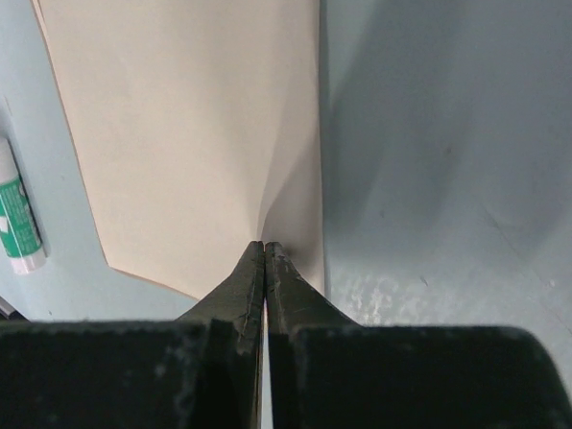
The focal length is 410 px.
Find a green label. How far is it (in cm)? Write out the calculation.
Position in the image: (7, 200)
Edges: (1, 185), (25, 255)
Apparent size = sqrt((25 - 1)**2 + (255 - 185)**2) = 74 px
True size ~ 4.4 cm
Distance from the camera = focal length * true size / apparent size = 410 * 4.4 / 74 = 24.4 cm
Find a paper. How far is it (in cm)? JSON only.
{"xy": [182, 49], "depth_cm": 13.7}
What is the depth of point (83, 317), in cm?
27.0
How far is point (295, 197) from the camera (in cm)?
13.6
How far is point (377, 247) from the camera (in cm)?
12.7
